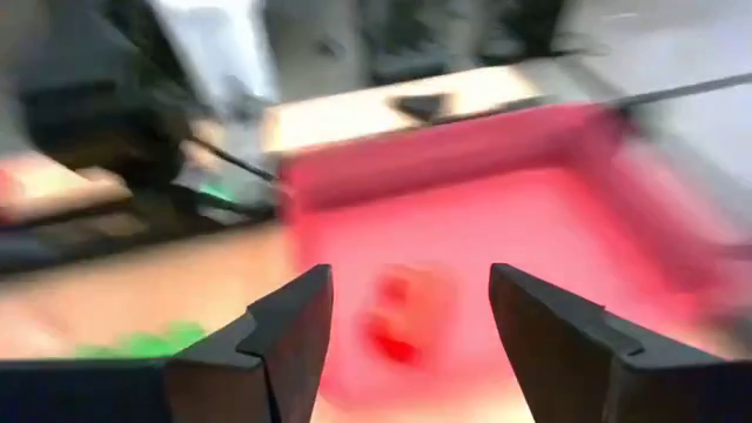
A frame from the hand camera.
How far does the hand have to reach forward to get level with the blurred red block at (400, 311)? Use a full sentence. For the fingertips to be even with the blurred red block at (400, 311), the arm must advance 11.1 centimetres.
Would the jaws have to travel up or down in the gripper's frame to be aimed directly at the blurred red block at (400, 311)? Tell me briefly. Move down.
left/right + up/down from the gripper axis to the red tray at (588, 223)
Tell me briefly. The gripper should go 16.2 centimetres right and 6.1 centimetres down.
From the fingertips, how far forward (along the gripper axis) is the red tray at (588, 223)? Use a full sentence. The forward offset of the red tray at (588, 223) from the gripper's fingertips along the approach axis is 19.2 centimetres.
